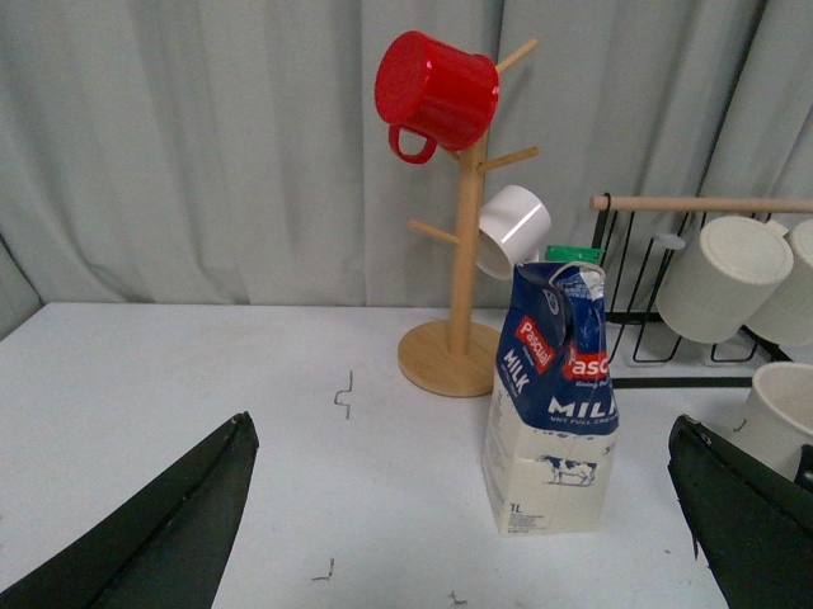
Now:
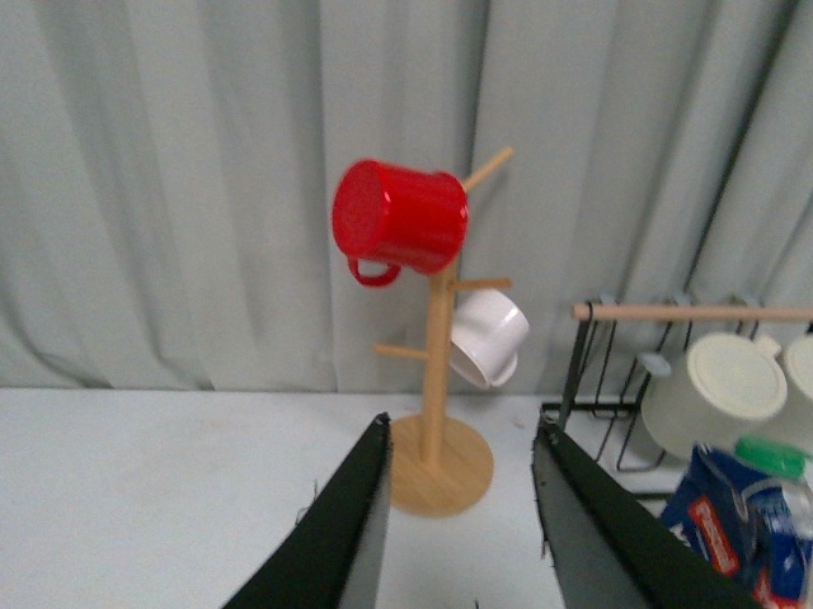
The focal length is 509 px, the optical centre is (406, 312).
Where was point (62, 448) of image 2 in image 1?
[114, 347]
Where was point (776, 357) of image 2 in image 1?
[784, 236]
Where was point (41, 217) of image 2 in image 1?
[99, 119]
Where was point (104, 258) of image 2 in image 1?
[155, 161]
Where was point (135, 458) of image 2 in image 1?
[181, 355]
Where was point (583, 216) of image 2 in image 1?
[601, 117]
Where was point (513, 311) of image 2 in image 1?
[538, 205]
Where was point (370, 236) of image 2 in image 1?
[412, 98]
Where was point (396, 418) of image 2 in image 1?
[423, 325]
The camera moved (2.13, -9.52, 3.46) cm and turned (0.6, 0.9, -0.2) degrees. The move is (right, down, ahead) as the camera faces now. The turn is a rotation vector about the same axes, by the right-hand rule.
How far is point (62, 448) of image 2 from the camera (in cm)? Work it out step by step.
In image 1: (114, 347)
Lens distortion: small
With the camera's turn undone = (114, 347) rotated by (-0.6, -0.9, 0.2) degrees = (103, 352)
Disparity in y = 352 - 448 = -96 px
Pixels from centre = 352 - 312 = 40 px
Depth = (focal length × move down - pixels from centre × move ahead) / disparity = (509 × (-9.52) - 40 × 3.46) / (-96) = (-4845.68 - 138.4) / (-96) = -4984.08 / (-96) = 51.9 cm
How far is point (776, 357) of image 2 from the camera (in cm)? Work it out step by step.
In image 1: (784, 236)
Lens distortion: small
With the camera's turn undone = (784, 236) rotated by (-0.6, -0.9, 0.2) degrees = (771, 244)
Disparity in y = 244 - 357 = -113 px
Pixels from centre = 244 - 312 = -68 px
Depth = (focal length × move down - pixels from centre × move ahead) / disparity = (509 × (-9.52) - (-68) × 3.46) / (-113) = (-4845.68 - (-235.28)) / (-113) = -4610.4 / (-113) = 40.8 cm
